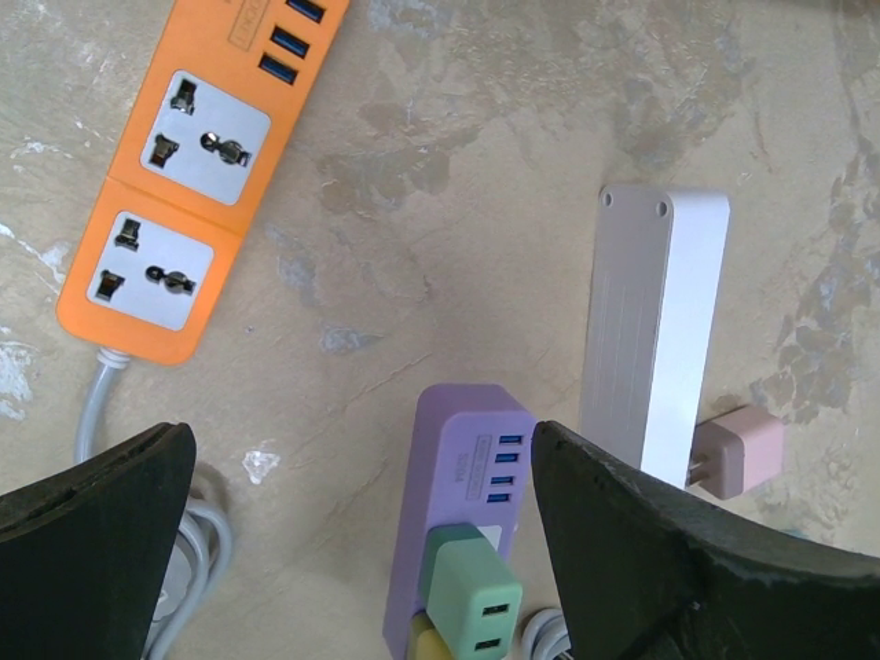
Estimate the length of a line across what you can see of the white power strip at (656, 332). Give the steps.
Real size ≈ 5.5 cm
Opposite edges: (589, 322), (709, 341)
Size in the image = √((709 - 589)² + (341 - 322)²) = 121 px
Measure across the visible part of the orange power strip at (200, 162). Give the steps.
Real size ≈ 4.8 cm
Opposite edges: (124, 129), (264, 191)
Size in the image = √((264 - 124)² + (191 - 129)²) = 153 px
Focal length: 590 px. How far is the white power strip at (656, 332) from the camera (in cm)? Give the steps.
Depth = focal length × real size / size in the image = 590 × 5.5 / 121 = 26.8 cm
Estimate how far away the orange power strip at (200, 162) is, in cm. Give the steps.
Depth = focal length × real size / size in the image = 590 × 4.8 / 153 = 18.5 cm
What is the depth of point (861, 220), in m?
0.340
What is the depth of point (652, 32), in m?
0.265
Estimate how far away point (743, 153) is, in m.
0.300
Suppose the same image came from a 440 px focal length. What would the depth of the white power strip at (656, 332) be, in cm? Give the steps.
Depth = focal length × real size / size in the image = 440 × 5.5 / 121 = 20.0 cm
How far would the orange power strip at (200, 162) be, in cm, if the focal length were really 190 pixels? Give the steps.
Depth = focal length × real size / size in the image = 190 × 4.8 / 153 = 6.0 cm
